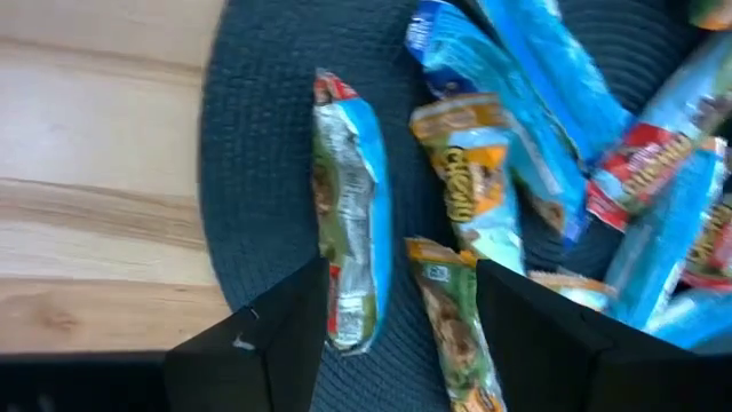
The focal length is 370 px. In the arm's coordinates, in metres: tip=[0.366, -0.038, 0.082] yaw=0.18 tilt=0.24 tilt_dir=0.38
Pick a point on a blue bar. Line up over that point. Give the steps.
Blue bar: pixel (349, 218)
Going straight down, the gripper lands at: (369, 224)
Error right in the picture ~ -0.008 m
Error up in the picture ~ 0.002 m
Picture right, in the arm's axes = (cos(yaw), sin(yaw)) = (cos(0.18), sin(0.18)) = (0.984, 0.179)
Picture up, in the arm's axes = (-sin(yaw), cos(yaw)) = (-0.179, 0.984)
Move = error right * picture right + error up * picture up = -0.008 * (0.984, 0.179) + 0.002 * (-0.179, 0.984) = (-0.008, 0.001) m
Goal = tip + move = (0.366, -0.038) + (-0.008, 0.001) = (0.358, -0.037) m
Length of the move = sqrt((-0.008)**2 + 0.001**2) = 0.008 m
Lined up to begin with (within 0.02 m)? 0.008 < 0.02, so yes
